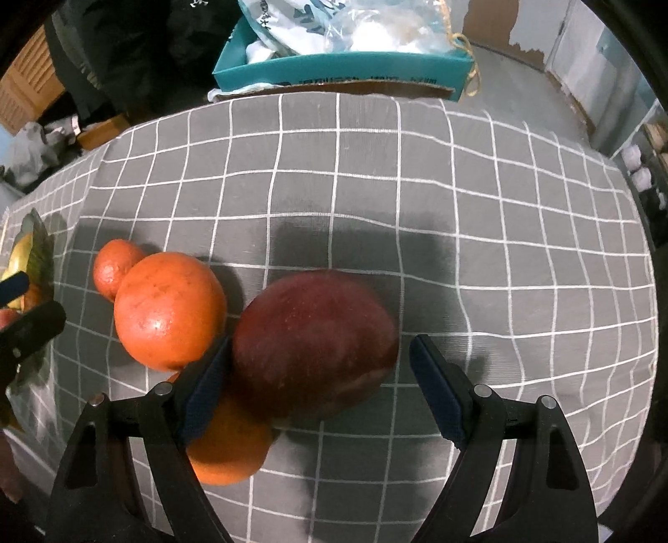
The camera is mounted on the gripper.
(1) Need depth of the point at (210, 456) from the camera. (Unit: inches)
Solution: approximately 3.1 inches
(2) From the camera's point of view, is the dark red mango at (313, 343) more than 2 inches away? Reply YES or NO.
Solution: YES
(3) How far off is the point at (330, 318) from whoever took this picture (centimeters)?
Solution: approximately 8.9 centimeters
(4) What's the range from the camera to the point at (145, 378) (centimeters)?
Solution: approximately 13.7 centimeters
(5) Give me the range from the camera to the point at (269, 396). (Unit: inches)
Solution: approximately 3.4 inches
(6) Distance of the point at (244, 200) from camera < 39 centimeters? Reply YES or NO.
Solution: YES
